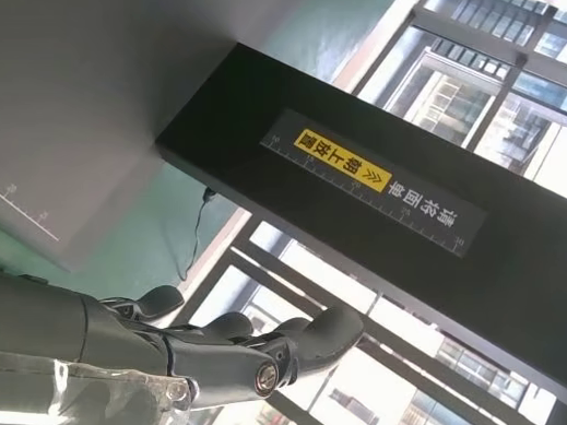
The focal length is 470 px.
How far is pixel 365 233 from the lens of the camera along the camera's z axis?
1.259ft

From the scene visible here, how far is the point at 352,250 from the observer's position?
1.249ft

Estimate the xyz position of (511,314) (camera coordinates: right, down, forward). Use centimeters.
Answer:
(16.3, 7.3, 35.7)

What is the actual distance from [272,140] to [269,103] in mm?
39

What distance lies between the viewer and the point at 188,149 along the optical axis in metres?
0.416

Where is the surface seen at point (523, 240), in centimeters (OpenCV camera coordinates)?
(18.2, 2.2, 37.7)

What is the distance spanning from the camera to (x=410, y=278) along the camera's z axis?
371 millimetres

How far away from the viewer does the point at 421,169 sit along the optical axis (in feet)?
1.318

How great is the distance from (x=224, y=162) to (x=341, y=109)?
0.114m

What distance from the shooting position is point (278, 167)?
40.6 centimetres

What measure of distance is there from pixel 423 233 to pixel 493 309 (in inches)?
2.88

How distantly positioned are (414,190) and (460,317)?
4.10 inches

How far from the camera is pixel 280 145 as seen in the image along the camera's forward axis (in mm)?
413

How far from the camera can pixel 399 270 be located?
373 mm

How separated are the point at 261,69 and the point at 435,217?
0.207 meters

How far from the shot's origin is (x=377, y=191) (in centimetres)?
39.6

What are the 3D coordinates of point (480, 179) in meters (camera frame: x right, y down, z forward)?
(0.158, -0.027, 0.397)

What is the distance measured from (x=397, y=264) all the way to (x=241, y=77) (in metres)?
0.222
